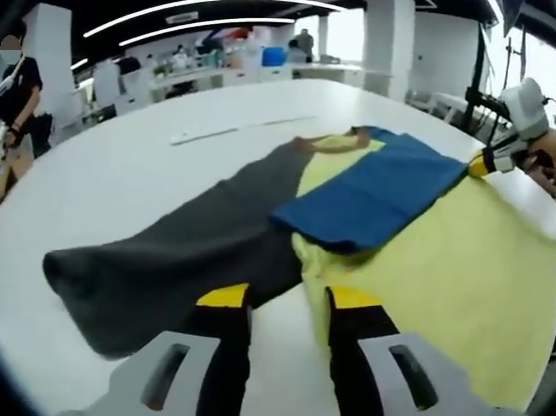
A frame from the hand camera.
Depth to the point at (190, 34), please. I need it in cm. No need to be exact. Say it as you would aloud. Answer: three hundred ninety-six centimetres
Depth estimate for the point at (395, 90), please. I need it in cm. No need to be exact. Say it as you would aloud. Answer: two hundred ninety centimetres
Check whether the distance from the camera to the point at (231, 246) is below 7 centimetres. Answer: no
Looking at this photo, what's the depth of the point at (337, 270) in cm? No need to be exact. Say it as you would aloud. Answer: fifteen centimetres
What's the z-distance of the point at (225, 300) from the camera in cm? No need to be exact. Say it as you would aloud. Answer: nine centimetres
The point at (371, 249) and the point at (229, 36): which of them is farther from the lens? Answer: the point at (229, 36)
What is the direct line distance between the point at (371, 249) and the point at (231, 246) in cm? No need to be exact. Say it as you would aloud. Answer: eleven centimetres
